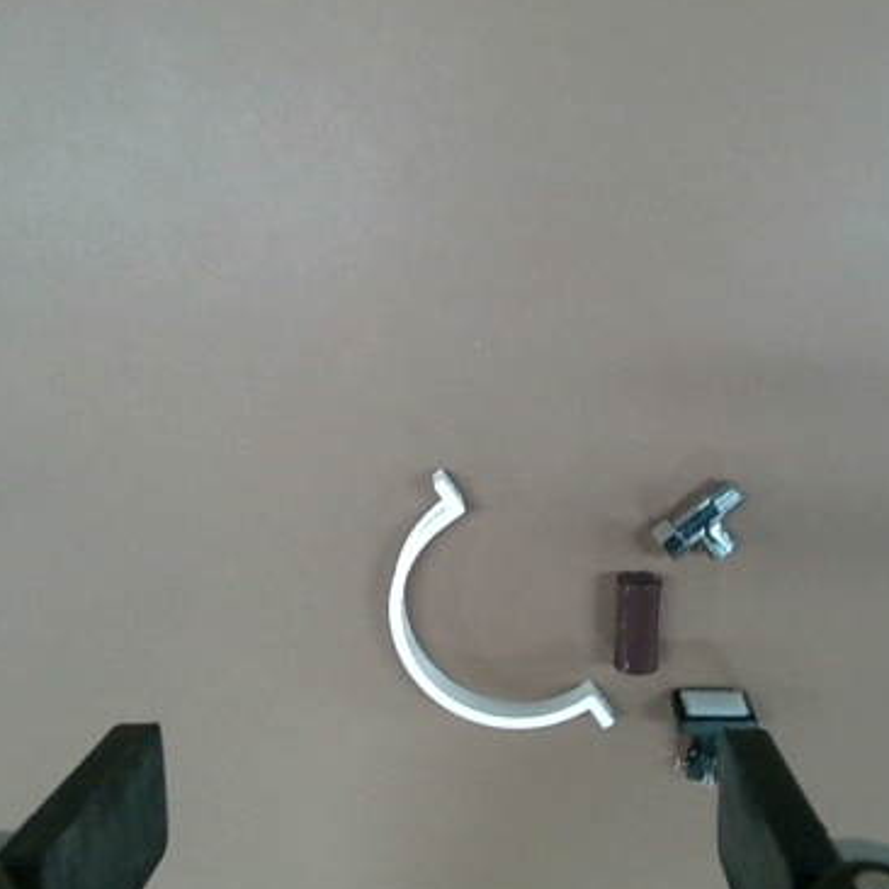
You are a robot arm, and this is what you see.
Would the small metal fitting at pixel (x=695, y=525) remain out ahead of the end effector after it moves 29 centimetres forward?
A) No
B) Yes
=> B
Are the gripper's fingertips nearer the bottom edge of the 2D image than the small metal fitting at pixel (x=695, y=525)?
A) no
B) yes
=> B
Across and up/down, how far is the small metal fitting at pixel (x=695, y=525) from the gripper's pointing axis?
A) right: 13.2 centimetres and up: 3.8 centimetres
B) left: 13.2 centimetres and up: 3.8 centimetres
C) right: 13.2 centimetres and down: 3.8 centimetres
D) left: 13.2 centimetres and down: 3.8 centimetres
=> C
